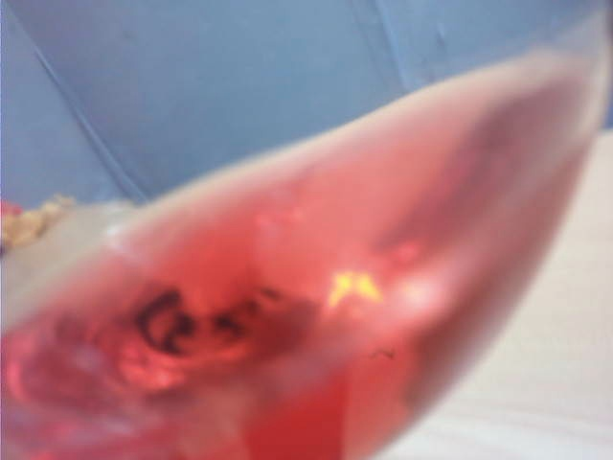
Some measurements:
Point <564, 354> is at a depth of 26.3 cm.
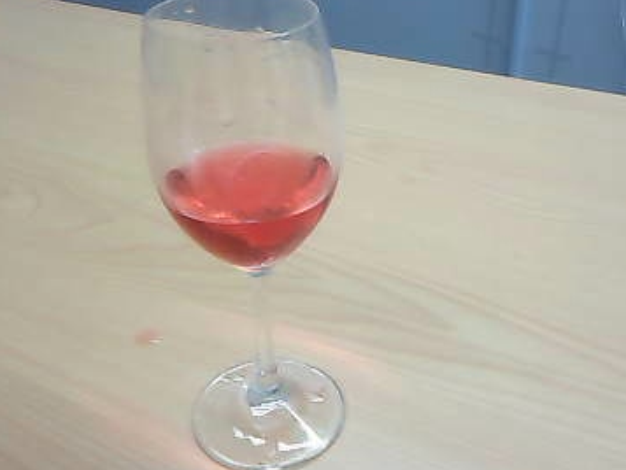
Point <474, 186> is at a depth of 57.5 cm.
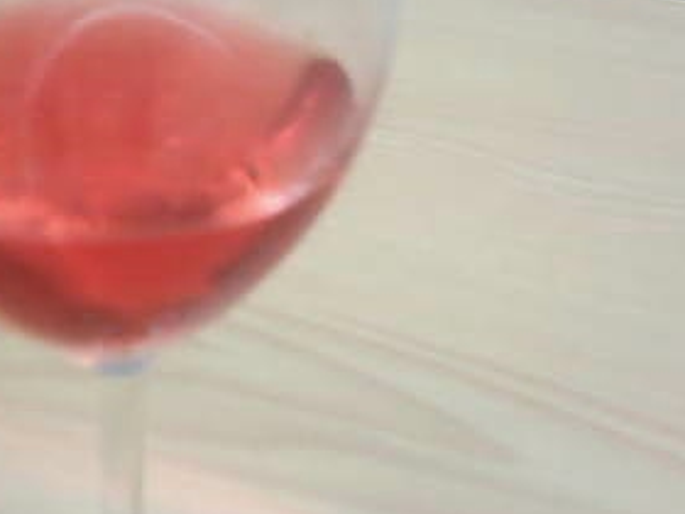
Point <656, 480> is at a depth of 28.9 cm.
